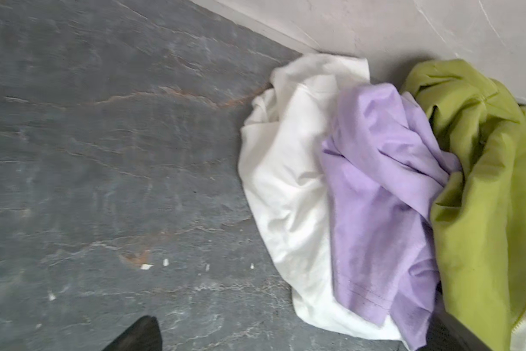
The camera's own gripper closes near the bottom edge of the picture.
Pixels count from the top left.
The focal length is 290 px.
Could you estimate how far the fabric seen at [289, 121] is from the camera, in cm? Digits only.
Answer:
27.9
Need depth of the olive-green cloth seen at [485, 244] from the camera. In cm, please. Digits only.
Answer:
23.4
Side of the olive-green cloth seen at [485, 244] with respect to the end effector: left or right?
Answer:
right
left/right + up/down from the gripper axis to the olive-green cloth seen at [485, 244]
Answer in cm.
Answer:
right 15.4, down 6.8
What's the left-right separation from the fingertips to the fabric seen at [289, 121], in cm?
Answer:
left 0.4
